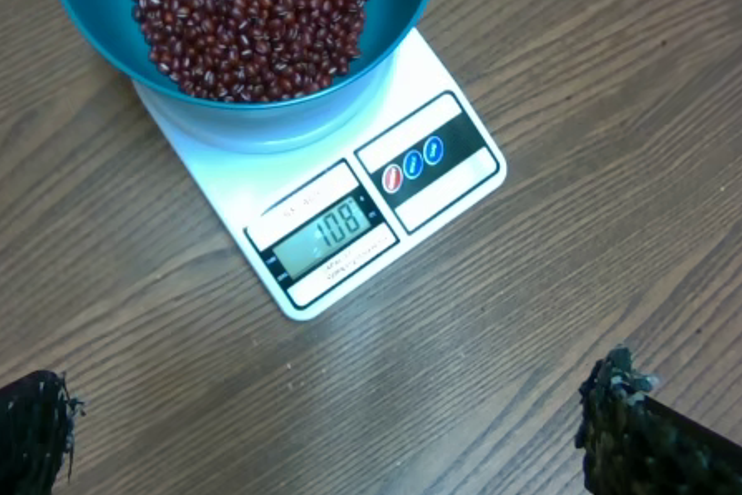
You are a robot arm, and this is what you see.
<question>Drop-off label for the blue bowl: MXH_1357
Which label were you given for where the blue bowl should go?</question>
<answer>MXH_1357</answer>
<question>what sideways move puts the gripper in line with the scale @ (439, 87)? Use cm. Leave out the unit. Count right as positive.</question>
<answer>6.0</answer>
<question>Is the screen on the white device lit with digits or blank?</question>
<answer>Showing digits</answer>
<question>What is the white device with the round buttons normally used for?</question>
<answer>Weighing things</answer>
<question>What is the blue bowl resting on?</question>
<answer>A white digital scale</answer>
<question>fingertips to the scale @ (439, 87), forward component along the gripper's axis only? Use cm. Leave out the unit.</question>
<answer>23.5</answer>
